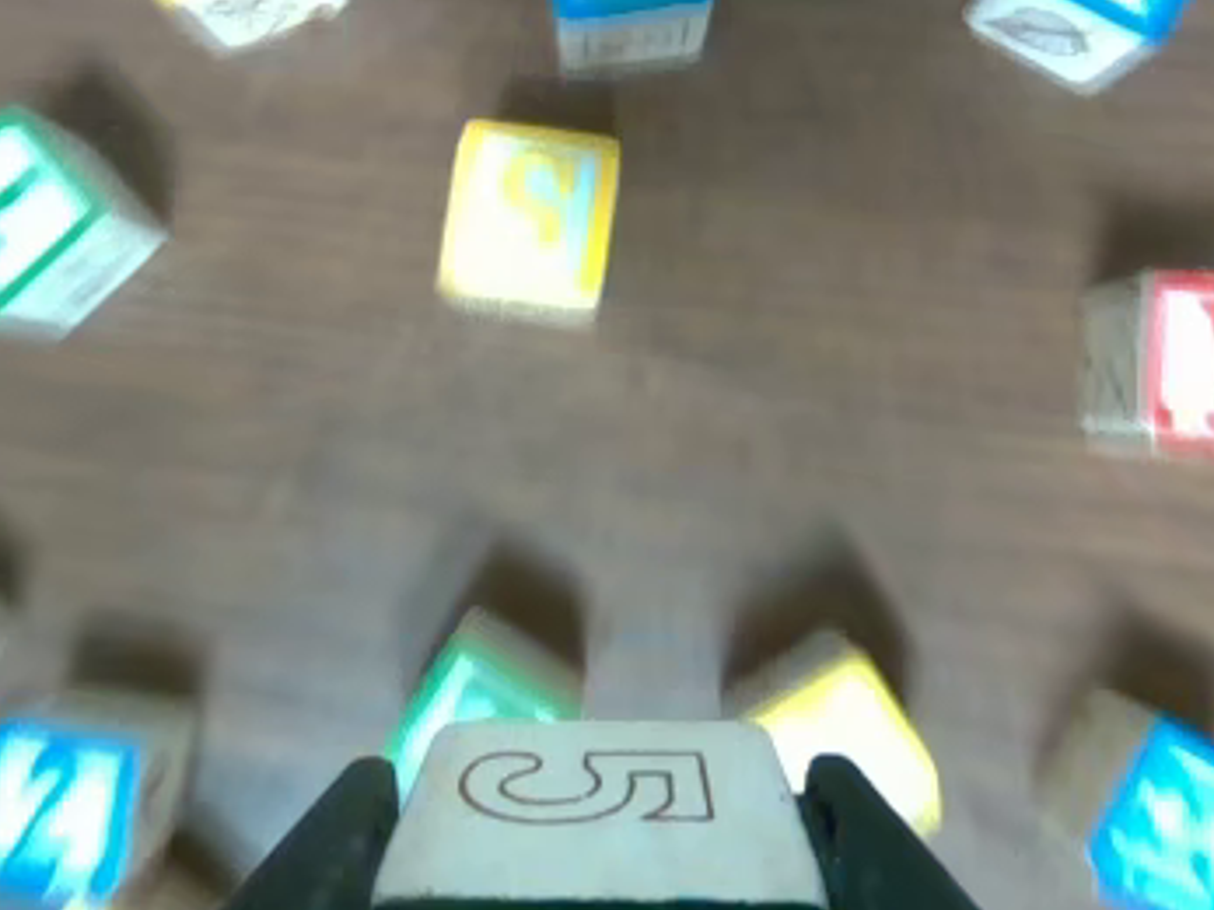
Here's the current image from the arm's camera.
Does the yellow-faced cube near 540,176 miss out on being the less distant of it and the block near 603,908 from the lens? yes
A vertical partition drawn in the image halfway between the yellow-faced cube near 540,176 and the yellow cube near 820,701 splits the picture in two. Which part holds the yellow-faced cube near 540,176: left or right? left
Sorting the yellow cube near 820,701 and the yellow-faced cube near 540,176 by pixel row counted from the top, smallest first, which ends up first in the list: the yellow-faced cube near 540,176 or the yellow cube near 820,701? the yellow-faced cube
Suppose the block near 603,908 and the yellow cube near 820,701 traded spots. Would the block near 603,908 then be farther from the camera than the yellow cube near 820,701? yes
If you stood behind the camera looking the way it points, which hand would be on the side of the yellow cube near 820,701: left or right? right
